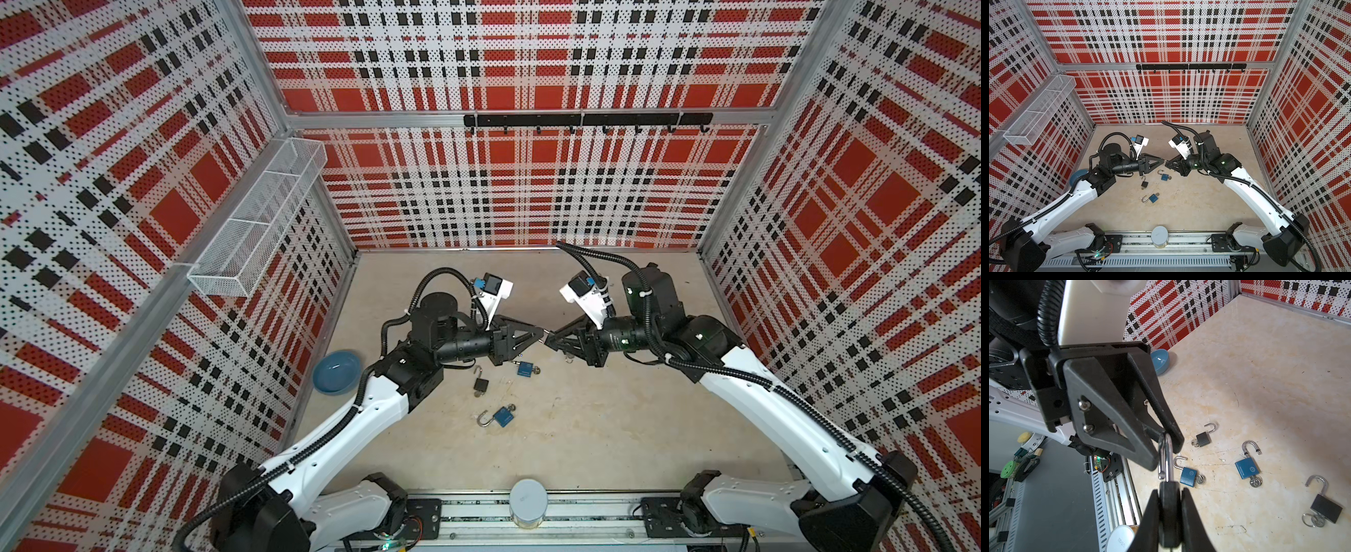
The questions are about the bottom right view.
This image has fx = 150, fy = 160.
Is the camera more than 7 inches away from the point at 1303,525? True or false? True
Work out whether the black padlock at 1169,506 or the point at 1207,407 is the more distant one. The point at 1207,407
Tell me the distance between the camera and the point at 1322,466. 11.9 inches
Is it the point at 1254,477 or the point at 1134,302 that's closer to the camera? The point at 1254,477
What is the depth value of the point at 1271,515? 11.7 inches
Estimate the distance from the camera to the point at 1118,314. 4.3 inches
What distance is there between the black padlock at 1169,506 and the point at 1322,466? 14.7 inches
